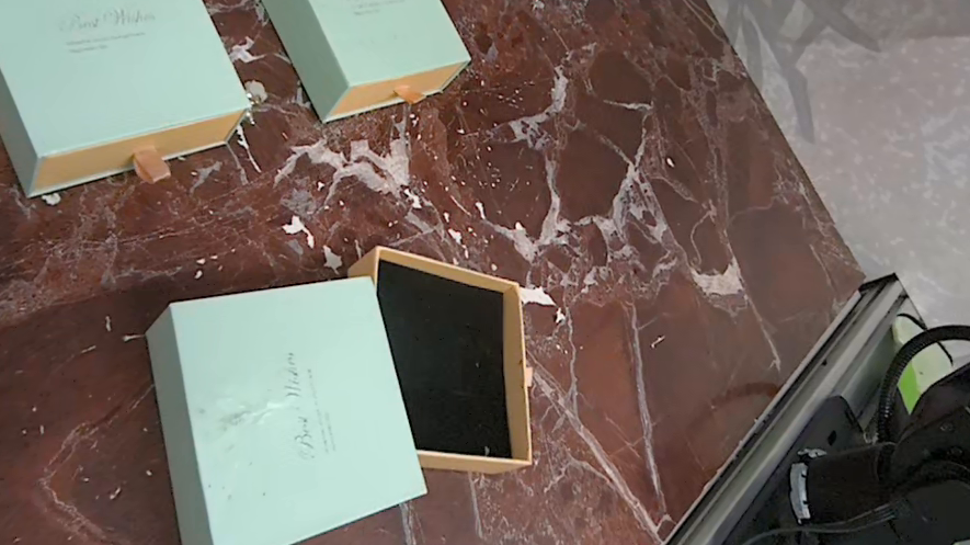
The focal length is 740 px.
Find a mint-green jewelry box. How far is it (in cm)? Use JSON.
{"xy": [292, 453], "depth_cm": 28.5}
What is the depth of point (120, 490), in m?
0.280
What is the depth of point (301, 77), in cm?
40.0
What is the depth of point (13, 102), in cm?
27.6
